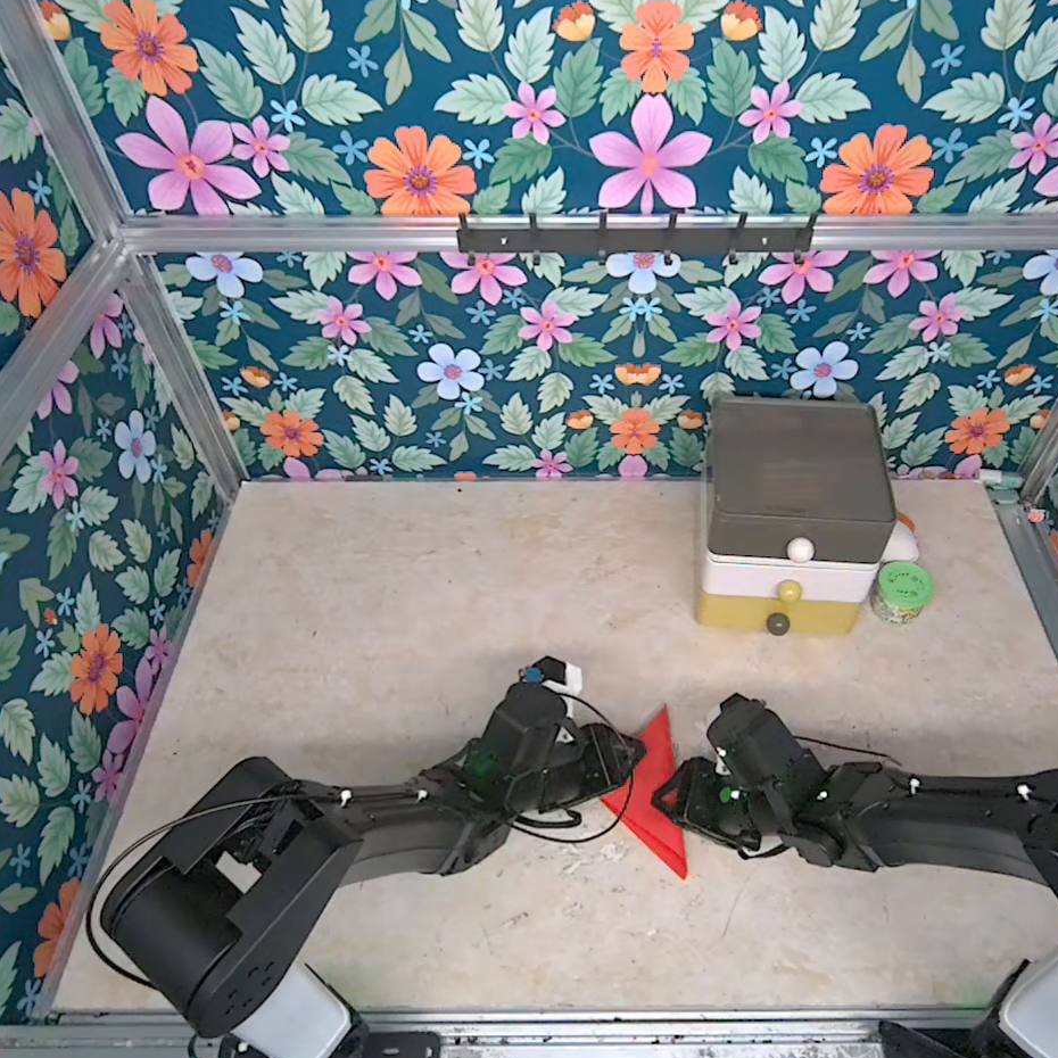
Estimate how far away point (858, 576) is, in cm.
97.7
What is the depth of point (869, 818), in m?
0.628
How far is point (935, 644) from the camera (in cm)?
105.0
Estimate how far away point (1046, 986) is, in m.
0.586
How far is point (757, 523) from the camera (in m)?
0.924
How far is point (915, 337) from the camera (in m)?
1.083
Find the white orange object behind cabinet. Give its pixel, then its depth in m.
(904, 543), 1.104 m
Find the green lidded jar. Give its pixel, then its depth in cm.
(902, 591), 104.5 cm
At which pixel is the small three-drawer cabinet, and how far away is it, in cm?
(799, 507), 91.8 cm
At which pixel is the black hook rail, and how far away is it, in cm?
(672, 237), 93.4 cm
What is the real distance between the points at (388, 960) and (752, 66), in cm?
95.5
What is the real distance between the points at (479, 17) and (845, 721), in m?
0.837
